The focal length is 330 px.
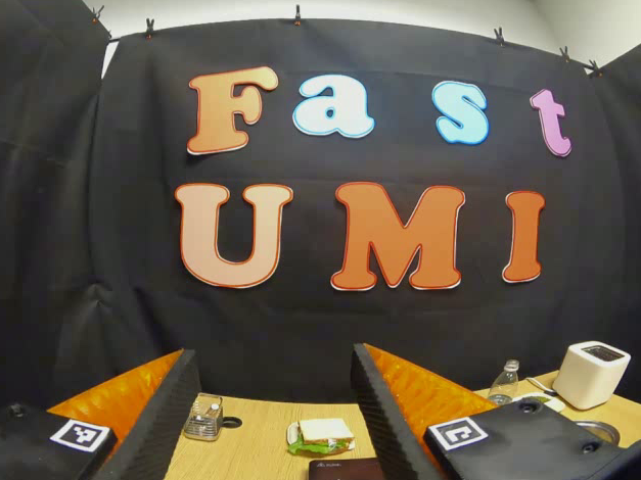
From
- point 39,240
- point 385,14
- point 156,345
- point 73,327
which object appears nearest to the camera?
point 39,240

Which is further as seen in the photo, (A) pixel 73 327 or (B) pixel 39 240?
(A) pixel 73 327

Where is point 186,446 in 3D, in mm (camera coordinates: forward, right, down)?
(505, -243, 499)

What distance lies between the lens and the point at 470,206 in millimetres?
854

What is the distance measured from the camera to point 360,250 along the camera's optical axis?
32.57 inches

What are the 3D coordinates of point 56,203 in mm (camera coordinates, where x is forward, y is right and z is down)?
(614, -649, -84)

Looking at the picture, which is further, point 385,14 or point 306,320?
point 385,14

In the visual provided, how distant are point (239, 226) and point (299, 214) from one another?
0.160 m

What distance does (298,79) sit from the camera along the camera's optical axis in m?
0.897

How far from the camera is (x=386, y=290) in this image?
831 mm

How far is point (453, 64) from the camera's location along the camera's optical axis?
90.3 cm

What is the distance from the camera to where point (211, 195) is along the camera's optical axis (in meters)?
0.846

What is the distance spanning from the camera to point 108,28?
0.916 m

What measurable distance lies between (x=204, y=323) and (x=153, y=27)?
4.329ft

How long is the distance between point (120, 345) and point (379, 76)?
3.980 feet

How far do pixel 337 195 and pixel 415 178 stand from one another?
224mm

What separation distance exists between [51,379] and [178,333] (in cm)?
39.7

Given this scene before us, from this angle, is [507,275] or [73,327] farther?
[507,275]

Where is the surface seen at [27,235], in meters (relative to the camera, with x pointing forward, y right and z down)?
(0.498, -0.627, 0.012)

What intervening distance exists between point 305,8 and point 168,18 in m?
0.587

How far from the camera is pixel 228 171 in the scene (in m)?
0.860

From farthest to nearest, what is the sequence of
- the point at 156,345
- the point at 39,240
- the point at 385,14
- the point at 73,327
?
the point at 385,14 → the point at 156,345 → the point at 73,327 → the point at 39,240

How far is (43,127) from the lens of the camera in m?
0.542
